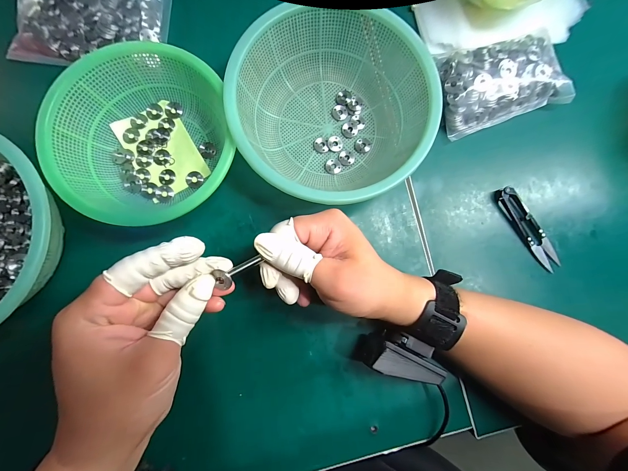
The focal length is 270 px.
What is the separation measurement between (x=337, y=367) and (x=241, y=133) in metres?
0.24

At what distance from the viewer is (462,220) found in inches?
11.65

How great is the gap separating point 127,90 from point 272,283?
0.25 m

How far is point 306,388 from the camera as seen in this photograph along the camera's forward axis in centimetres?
26.2

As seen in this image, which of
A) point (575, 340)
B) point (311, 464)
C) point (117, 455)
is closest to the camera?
point (117, 455)

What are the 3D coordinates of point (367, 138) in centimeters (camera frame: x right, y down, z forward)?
(5.9, -10.7, 29.5)

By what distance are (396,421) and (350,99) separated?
1.107 feet

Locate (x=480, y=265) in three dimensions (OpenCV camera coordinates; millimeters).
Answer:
(184, 33, 295)

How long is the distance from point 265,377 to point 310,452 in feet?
0.26

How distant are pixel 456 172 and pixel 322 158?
0.15 meters

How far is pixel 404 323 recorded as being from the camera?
21.9 centimetres

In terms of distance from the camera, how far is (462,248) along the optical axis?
292mm

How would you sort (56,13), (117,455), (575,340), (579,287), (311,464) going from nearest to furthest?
(117,455), (575,340), (311,464), (56,13), (579,287)

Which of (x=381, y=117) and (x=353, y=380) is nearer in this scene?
(x=353, y=380)

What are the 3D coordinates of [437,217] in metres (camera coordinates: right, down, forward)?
(0.136, -0.020, 0.294)

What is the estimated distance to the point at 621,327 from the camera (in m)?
0.38

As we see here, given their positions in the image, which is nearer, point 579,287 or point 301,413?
point 301,413

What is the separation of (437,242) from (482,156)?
121 mm

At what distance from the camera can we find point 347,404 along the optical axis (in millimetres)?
261

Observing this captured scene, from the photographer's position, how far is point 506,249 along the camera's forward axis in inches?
11.70

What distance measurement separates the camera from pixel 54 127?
234 millimetres

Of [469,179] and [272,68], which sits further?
[469,179]

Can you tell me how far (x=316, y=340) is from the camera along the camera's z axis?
267 millimetres
